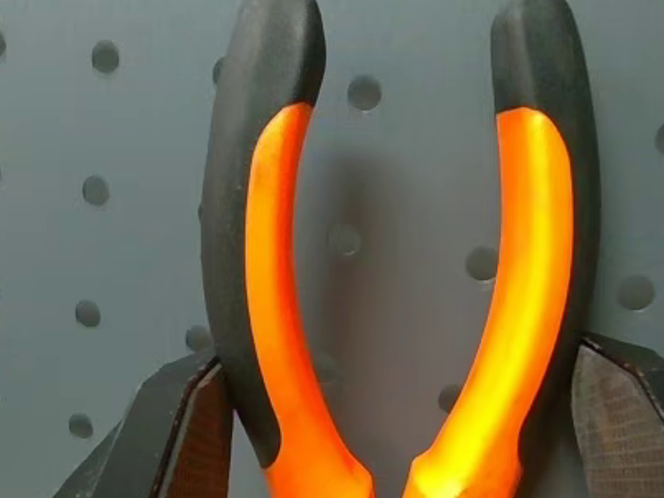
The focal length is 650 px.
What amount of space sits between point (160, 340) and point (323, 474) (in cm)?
4.5

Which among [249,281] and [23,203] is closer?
[249,281]

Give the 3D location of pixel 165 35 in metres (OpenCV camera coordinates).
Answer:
(-0.029, -0.037, 0.117)

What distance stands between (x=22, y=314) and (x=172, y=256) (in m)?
0.04

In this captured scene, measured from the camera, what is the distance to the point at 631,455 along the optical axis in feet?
0.25

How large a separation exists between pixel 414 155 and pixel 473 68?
0.054 ft

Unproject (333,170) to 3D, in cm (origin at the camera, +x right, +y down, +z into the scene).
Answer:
(0.0, -1.3, 11.3)

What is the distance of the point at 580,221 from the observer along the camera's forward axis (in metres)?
0.09

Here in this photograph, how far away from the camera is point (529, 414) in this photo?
0.09 meters

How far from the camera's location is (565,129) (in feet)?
0.29

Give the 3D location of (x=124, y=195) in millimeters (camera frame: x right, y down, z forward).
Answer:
(-38, -10, 120)

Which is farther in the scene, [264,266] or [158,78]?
[158,78]

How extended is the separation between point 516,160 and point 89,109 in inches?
3.03

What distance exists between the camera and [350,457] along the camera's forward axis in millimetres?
96

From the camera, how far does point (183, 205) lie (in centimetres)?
11.7

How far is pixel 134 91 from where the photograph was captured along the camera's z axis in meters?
0.12

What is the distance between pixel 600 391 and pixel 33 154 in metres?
0.11

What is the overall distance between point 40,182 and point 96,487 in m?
0.07

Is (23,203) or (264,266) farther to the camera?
(23,203)

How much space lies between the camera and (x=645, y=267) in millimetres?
102

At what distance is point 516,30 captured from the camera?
0.09 metres
